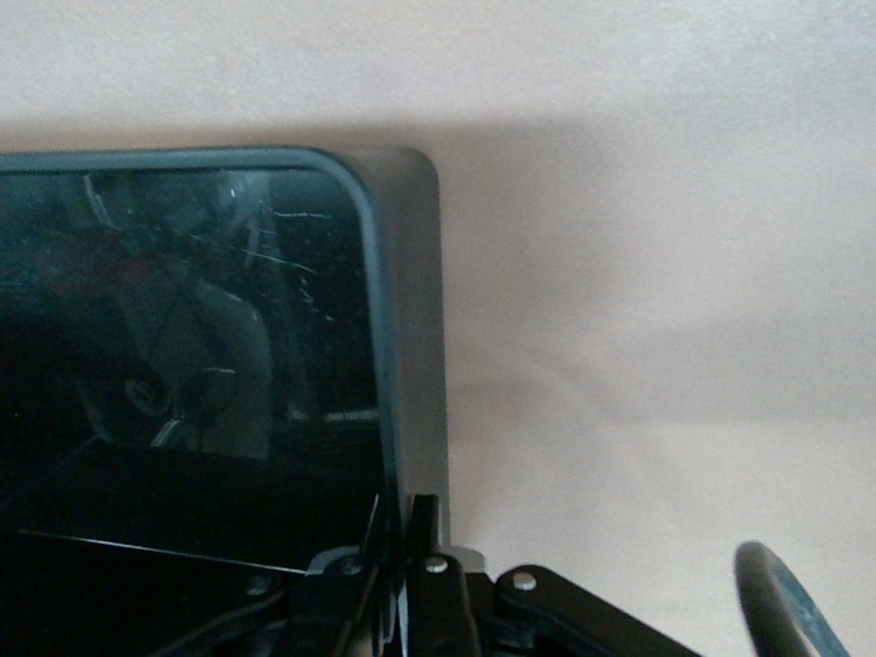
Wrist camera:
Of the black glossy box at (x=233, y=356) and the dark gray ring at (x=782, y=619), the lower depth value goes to the dark gray ring.
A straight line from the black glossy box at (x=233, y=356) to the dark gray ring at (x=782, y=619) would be 22.3 cm long.
